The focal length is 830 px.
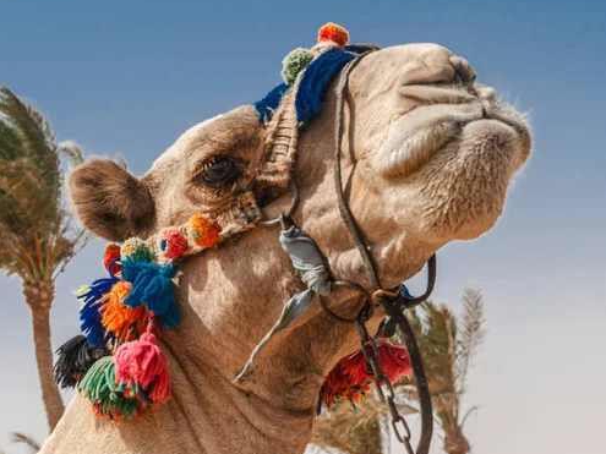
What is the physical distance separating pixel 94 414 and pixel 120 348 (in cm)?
27

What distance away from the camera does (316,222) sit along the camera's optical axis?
9.57 ft

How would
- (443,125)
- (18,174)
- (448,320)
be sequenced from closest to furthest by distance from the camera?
(443,125)
(18,174)
(448,320)

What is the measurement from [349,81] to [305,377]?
1.12m

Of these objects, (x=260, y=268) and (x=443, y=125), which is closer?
(x=443, y=125)

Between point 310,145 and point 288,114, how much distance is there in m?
0.16

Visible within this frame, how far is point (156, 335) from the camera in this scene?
3230mm

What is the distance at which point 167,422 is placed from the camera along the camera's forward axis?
3152 millimetres

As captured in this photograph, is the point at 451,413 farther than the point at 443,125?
Yes

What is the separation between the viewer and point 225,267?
3.09 meters

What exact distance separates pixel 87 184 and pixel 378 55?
138cm

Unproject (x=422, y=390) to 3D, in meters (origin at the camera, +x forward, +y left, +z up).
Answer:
(2.96, -0.43, -0.59)

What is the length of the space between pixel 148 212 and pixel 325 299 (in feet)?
3.25

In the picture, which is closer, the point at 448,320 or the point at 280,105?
the point at 280,105

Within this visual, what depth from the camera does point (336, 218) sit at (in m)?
2.86

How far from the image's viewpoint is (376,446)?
58.5 feet

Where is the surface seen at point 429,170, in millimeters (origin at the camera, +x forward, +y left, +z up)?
(2520, -383, 171)

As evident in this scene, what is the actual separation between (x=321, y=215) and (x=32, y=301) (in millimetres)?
14737

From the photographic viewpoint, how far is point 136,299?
10.4ft

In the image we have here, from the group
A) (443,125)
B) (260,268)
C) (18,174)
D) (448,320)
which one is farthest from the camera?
(448,320)

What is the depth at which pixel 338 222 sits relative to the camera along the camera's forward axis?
2.85 meters

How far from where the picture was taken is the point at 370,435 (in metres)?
17.6

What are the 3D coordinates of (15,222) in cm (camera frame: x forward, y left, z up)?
(1527, 529, 9)
